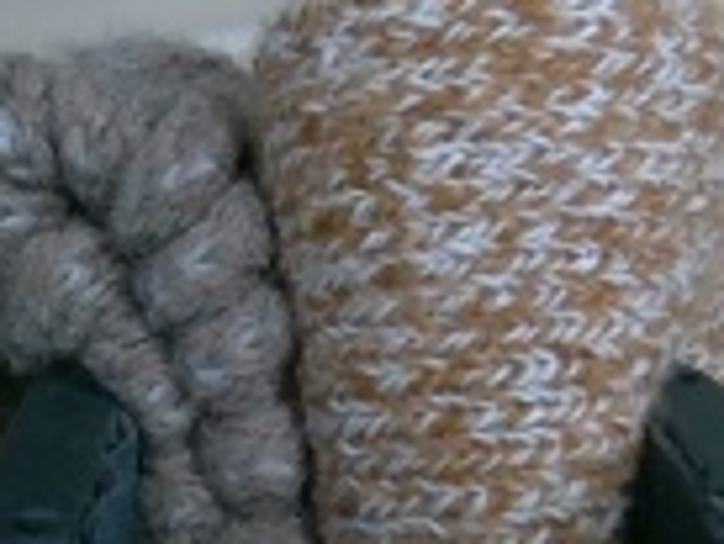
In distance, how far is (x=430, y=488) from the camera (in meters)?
0.086

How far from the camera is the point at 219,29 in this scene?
32.5cm

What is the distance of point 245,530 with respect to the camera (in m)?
0.091

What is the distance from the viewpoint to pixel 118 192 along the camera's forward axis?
0.096 metres

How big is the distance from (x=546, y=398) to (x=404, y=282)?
0.045 ft

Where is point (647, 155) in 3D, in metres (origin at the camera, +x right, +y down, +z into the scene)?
(0.022, -0.009, 0.093)

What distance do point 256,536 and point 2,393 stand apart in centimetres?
4.4

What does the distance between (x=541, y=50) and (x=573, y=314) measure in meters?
0.020

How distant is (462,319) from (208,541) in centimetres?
2.7

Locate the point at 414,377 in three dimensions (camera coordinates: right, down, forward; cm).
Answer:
(0.4, 0.8, 8.6)

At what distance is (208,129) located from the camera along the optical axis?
97 mm

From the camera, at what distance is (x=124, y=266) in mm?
96

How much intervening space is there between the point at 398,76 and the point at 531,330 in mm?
22

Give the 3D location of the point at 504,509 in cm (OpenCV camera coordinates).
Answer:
(1.0, 1.8, 8.5)

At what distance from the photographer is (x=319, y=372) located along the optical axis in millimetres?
90

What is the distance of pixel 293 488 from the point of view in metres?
0.091

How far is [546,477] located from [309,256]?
2.5cm

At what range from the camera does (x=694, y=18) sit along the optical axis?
0.324 ft
